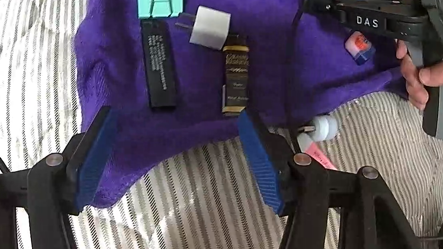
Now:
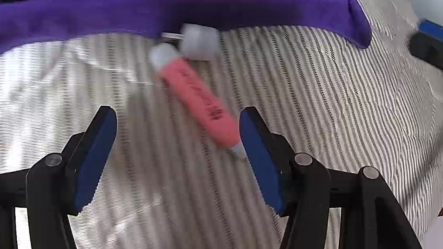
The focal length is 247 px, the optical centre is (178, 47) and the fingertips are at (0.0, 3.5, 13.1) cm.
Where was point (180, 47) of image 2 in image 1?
[313, 135]
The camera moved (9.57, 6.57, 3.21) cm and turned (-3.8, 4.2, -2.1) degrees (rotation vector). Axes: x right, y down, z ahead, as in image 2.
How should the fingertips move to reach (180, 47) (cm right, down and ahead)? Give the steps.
Same point in image 1: (313, 135)
Lens distortion: too large to triangulate
Depth ~ 15.0 cm
Right of the camera = (x - centre x) * depth / focal length = (180 - 178) * 15.0 / 247 = 0.1 cm
Down from the camera = (y - centre y) * depth / focal length = (47 - 47) * 15.0 / 247 = 0.0 cm
Offset = (right, down, depth) - fingertips = (0.1, 0.0, 15.0) - (0.0, 3.5, 13.1) = (0.1, -3.5, 1.9) cm
If I closed now, would that point be between the fingertips? no
